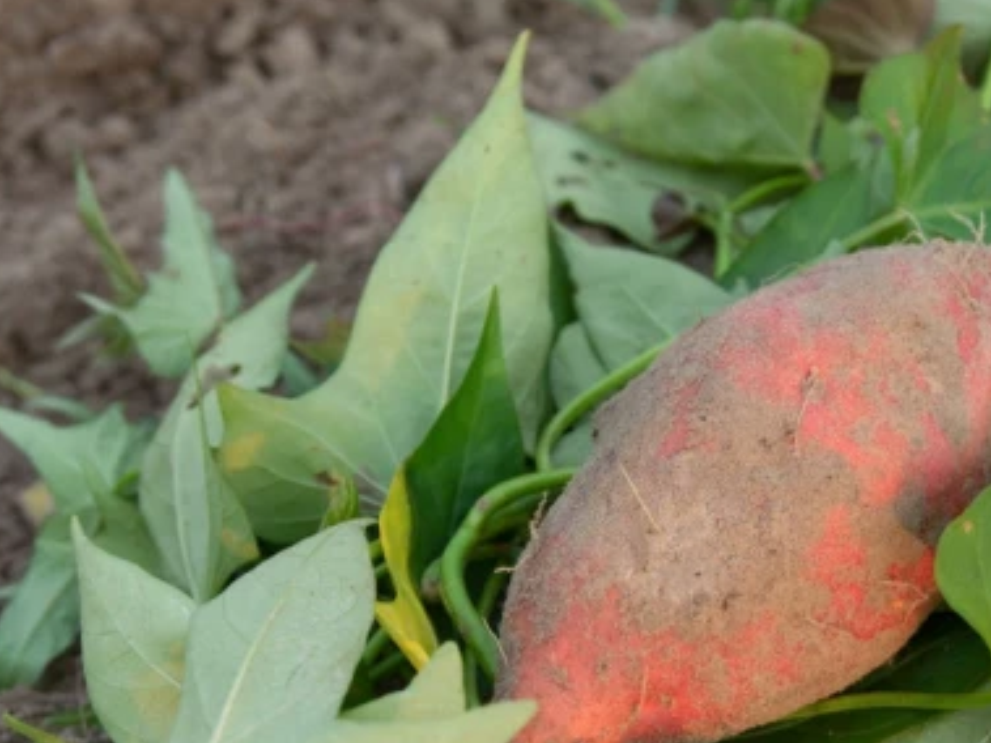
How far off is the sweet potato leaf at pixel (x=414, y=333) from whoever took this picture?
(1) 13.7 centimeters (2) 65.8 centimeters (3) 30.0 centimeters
(2) 65.8 centimeters
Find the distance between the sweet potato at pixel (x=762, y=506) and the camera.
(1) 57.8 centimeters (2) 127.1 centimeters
(1) 57.8 centimeters
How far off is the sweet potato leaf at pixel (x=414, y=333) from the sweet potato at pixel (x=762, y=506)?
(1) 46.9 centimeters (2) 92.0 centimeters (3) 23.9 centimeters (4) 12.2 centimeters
(4) 12.2 centimeters
